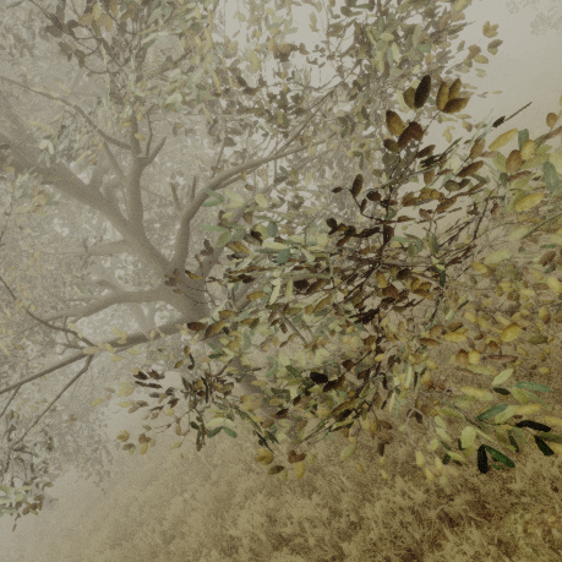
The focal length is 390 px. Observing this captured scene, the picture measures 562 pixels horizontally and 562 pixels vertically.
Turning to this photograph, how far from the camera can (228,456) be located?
7225 millimetres

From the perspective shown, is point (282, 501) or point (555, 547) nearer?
point (555, 547)

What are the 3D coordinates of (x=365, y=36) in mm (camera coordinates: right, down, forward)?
(705, -2066, 3586)

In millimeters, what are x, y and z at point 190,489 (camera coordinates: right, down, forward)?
(-1949, 4465, 7913)

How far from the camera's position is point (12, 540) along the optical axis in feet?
48.2

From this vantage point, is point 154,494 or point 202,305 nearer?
point 202,305

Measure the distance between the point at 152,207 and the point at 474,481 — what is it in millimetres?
7551

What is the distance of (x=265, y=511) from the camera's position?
5.18m

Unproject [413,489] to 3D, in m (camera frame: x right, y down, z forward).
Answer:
(1.31, 2.09, 3.82)

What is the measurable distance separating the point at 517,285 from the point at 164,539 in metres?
7.83

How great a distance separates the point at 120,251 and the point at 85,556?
7.49 metres

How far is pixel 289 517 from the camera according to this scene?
203 inches

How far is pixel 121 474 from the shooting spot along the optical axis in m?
12.5

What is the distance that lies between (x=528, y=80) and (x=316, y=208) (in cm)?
1848

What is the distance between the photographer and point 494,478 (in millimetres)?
3536

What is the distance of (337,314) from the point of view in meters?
3.21

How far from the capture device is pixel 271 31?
10.4 ft

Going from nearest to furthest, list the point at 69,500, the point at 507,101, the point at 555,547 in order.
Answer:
1. the point at 555,547
2. the point at 69,500
3. the point at 507,101

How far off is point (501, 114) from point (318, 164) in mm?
12887

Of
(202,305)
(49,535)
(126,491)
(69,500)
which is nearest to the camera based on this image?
(202,305)

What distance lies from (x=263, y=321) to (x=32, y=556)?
1277cm

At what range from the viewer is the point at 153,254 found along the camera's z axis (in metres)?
6.08

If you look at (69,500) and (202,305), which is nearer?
(202,305)
